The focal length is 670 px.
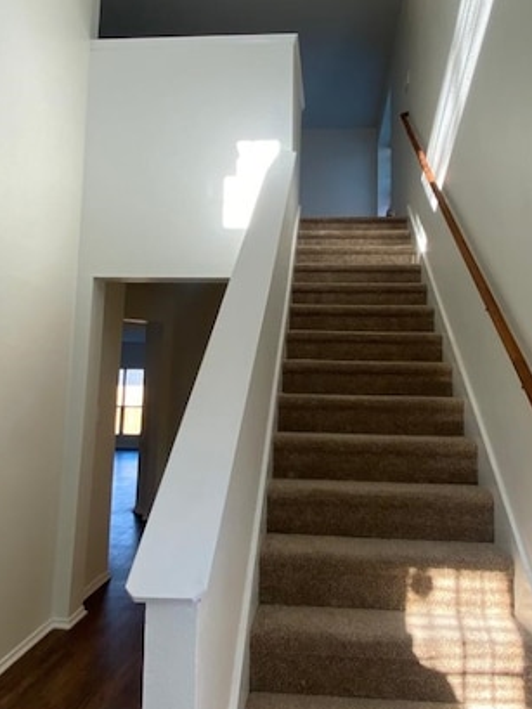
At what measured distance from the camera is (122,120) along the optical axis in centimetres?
425

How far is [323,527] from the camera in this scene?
2539mm

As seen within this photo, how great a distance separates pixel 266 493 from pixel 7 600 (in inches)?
64.6

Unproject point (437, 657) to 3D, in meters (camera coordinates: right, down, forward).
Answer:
(0.51, 0.88, 2.02)

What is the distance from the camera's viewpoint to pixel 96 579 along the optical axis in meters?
4.50

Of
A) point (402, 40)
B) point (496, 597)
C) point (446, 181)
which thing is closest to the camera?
point (496, 597)

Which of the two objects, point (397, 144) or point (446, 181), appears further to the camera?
point (397, 144)

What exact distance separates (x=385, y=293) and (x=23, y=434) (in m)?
2.23

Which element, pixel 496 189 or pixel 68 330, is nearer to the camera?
pixel 496 189

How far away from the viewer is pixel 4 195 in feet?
10.5

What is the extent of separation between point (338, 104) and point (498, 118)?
20.9 ft

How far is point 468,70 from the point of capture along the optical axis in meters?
3.07

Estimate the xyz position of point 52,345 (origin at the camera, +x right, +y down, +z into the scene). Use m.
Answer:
(-1.20, -0.06, 3.82)

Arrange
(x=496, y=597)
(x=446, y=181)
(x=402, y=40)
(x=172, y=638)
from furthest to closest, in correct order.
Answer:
(x=402, y=40) > (x=446, y=181) > (x=496, y=597) > (x=172, y=638)

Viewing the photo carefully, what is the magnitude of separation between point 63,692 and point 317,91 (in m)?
7.18

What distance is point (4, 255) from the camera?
3224mm

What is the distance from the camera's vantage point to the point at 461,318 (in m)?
3.14

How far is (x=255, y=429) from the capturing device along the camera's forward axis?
225 centimetres

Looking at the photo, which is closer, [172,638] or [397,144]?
[172,638]

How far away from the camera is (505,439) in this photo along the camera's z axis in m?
2.41

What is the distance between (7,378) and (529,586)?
2.48 metres

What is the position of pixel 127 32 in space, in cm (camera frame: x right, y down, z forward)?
(-143, -335, 671)

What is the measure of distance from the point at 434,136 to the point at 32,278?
255 cm
